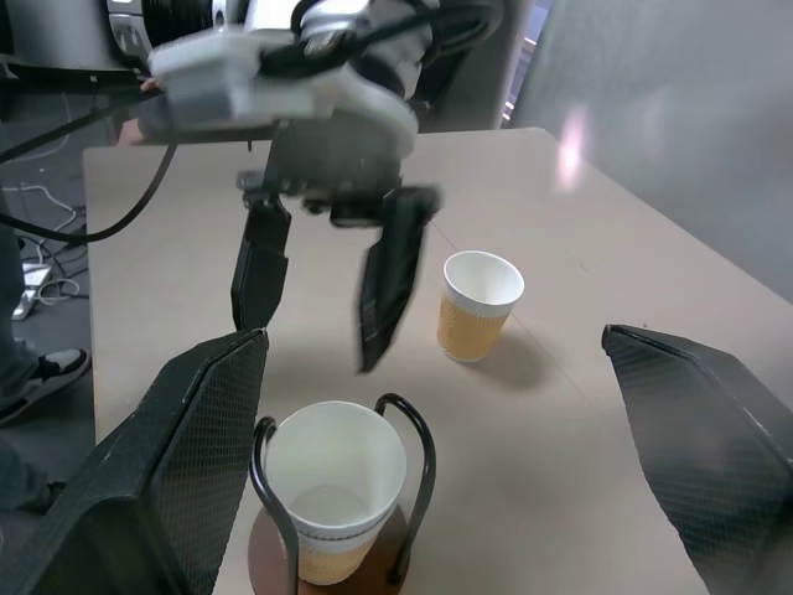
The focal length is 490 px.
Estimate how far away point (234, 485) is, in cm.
8.1
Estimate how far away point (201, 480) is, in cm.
6.9
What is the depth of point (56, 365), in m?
1.149
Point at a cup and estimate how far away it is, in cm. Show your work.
Position in the image: (483, 285)
Edges: (475, 361), (486, 253)
Size in pixels = √((486 − 475)² + (361 − 253)²) = 109 px
Real size ≈ 10.1 cm
Distance from the camera = focal length × real size ÷ size in pixels = 490 × 10.1 ÷ 109 = 45.4 cm
